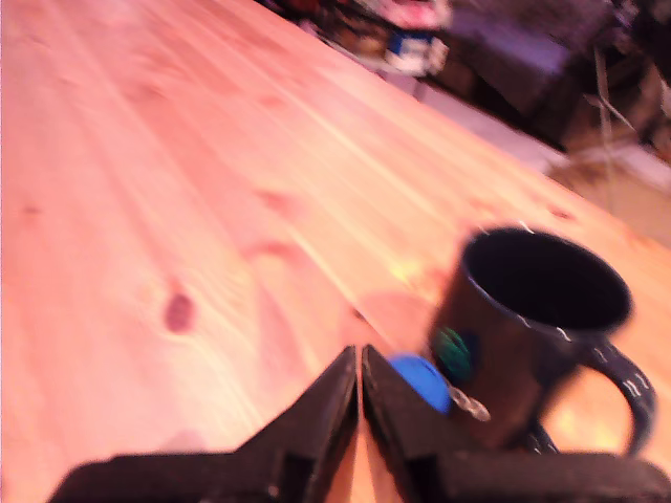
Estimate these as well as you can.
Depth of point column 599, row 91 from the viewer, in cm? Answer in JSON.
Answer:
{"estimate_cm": 219}
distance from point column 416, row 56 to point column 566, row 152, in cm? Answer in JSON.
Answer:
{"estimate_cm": 94}
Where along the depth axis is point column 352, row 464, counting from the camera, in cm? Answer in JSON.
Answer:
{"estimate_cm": 11}
